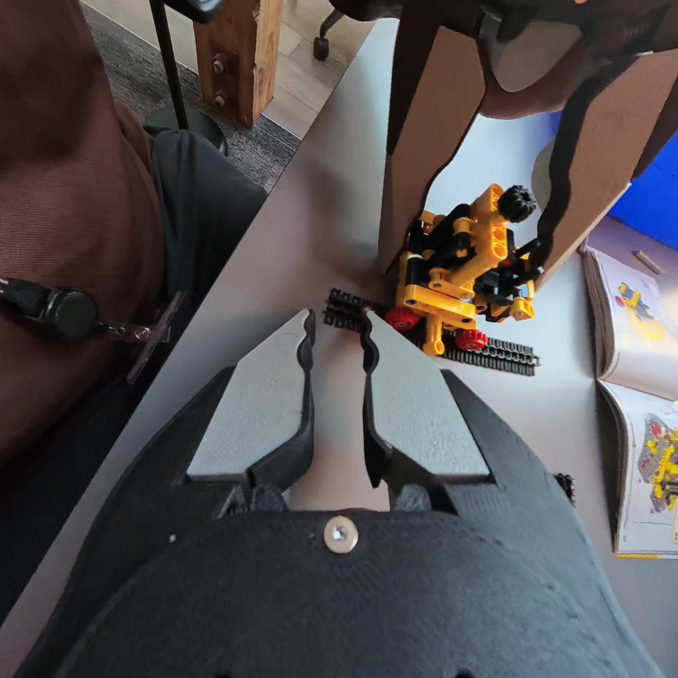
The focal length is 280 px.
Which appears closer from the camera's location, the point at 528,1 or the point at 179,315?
the point at 528,1

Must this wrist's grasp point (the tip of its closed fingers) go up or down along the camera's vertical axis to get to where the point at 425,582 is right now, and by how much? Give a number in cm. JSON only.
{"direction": "down", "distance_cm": 5.2}

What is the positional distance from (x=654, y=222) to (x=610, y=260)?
0.251ft

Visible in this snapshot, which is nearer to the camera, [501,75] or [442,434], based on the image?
[442,434]

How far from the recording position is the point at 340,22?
4.237 feet

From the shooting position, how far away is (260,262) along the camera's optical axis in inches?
6.01

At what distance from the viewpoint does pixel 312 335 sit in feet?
0.420

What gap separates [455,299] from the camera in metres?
0.140

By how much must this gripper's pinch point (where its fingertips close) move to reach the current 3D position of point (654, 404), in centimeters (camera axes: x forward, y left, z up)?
(7.1, -24.9, -6.6)

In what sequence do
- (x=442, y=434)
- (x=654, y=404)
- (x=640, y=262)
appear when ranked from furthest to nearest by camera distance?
(x=640, y=262), (x=654, y=404), (x=442, y=434)

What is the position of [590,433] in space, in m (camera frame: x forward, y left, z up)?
(0.206, -0.182, -0.069)

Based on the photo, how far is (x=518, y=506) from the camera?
0.058 metres

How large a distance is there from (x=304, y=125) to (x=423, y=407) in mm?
1322

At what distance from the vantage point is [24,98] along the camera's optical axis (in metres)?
0.131

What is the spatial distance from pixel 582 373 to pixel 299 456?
24.6cm

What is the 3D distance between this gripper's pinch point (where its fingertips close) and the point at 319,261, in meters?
0.035

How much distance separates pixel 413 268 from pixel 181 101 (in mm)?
1015

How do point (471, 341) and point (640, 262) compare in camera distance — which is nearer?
point (471, 341)

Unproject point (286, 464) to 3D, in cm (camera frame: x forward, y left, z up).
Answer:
(6.8, 1.3, -3.0)

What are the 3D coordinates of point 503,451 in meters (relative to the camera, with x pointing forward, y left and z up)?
(0.068, -0.040, -0.027)

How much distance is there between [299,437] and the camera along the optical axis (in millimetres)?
71

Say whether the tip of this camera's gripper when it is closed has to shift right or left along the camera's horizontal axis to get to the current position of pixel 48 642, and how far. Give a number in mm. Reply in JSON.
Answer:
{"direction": "left", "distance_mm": 42}

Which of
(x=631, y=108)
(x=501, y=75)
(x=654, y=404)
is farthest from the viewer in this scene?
(x=654, y=404)

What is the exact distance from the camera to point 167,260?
0.266 metres

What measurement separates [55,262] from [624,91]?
10.47 inches

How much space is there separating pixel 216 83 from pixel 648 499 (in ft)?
4.294

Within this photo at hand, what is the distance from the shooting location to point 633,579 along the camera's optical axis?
190mm
